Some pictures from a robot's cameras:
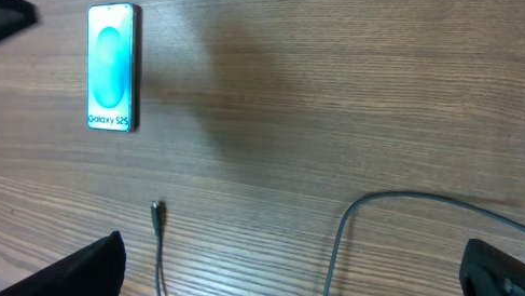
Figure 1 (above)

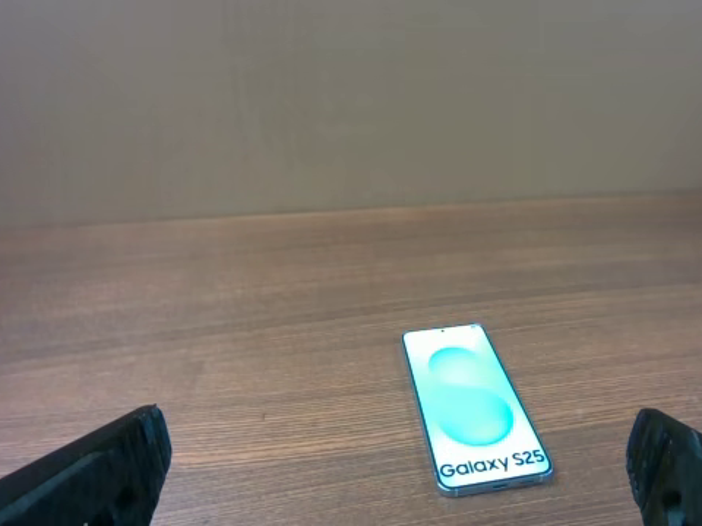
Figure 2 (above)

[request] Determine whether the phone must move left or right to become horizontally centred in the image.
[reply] Left
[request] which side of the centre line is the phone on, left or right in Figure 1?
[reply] Left
